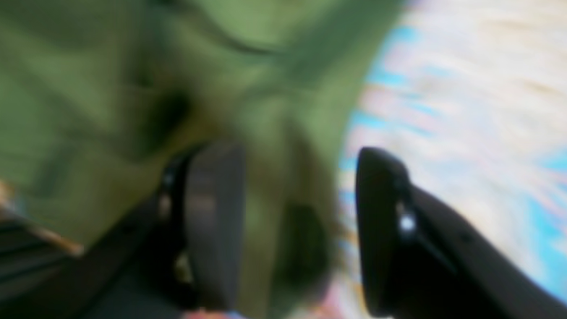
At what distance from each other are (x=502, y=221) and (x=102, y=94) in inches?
8.46

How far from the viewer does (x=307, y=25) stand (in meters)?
0.198

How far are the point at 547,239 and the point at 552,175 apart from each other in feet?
0.098

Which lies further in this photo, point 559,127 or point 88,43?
point 88,43

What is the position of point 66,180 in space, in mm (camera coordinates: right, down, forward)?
(-121, 12, 224)

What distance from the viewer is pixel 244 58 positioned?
203mm

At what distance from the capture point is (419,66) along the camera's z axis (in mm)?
192

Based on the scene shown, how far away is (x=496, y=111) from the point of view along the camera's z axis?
185 mm

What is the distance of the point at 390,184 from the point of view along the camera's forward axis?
0.090 metres

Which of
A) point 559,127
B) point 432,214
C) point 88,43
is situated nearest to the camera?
point 432,214

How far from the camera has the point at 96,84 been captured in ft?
0.727

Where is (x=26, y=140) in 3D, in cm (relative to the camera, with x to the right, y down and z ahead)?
(-14.5, -1.0, 22.9)

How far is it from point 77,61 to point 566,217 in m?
0.260

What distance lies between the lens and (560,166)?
0.589 feet

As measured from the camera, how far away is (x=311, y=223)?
7.73 inches

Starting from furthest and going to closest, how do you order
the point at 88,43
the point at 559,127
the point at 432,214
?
the point at 88,43
the point at 559,127
the point at 432,214

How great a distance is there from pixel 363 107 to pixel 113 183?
0.140 metres

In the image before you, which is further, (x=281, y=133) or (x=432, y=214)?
(x=281, y=133)

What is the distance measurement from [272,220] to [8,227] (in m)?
0.303

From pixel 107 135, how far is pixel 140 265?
0.526 feet

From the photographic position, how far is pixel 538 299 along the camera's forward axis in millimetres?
61

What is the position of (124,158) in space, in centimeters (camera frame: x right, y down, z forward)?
(-8.6, 0.0, 21.8)

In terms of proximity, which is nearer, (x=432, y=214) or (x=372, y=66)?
(x=432, y=214)
